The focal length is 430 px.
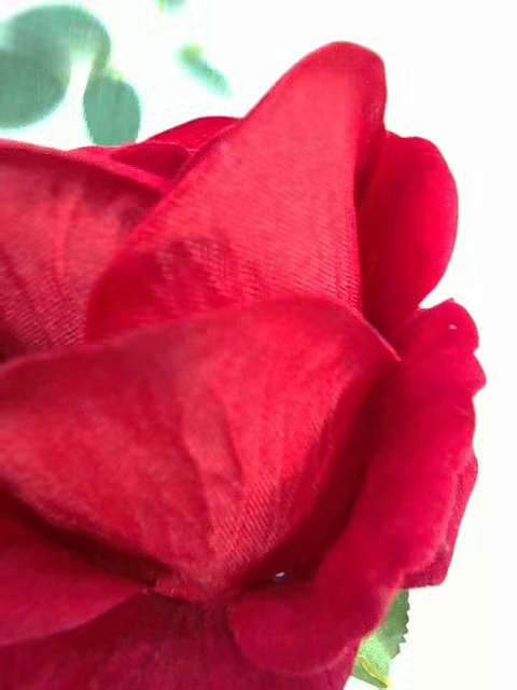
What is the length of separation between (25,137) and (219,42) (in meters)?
0.114

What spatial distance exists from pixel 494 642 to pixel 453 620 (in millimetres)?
33

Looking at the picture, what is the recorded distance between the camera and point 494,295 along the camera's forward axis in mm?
260

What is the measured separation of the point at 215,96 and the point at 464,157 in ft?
0.498

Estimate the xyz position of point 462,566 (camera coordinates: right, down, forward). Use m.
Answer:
(0.135, 0.141, 0.269)

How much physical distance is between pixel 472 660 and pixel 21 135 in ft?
1.353

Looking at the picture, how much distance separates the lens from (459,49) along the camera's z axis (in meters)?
0.250

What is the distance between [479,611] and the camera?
0.897 ft

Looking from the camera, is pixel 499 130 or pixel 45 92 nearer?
pixel 45 92

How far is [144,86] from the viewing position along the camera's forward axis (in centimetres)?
21.9

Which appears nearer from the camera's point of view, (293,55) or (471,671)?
(293,55)

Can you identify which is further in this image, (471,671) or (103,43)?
(471,671)

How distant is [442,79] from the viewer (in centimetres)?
25.0

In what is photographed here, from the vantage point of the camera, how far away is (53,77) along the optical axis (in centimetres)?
21.1

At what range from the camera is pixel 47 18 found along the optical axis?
0.209 metres

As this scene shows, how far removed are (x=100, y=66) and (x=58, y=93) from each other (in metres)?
0.026

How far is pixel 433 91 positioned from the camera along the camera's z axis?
0.817 feet

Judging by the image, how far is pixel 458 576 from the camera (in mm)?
269

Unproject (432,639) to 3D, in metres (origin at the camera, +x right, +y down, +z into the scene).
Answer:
(0.116, 0.189, 0.270)

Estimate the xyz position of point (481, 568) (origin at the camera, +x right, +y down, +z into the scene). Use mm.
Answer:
(147, 143, 270)

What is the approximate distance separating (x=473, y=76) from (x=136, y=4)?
0.647 ft
